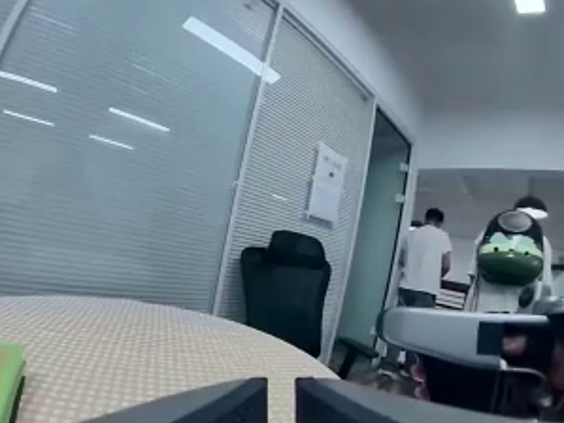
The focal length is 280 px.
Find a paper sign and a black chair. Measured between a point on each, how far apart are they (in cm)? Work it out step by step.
Paper sign: at (325, 186), depth: about 177.3 cm
Black chair: at (285, 291), depth: about 140.3 cm
Gap in the image plane: about 66.2 cm
Depth gap = 177.3 - 140.3 = 37.0 cm
Distance = sqrt(gap in the image plane^2 + depth gap^2) = sqrt(66.2^2 + 37.0^2) = 75.8 cm
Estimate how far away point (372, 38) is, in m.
1.997
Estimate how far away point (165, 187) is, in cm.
111.5
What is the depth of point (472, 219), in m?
3.309
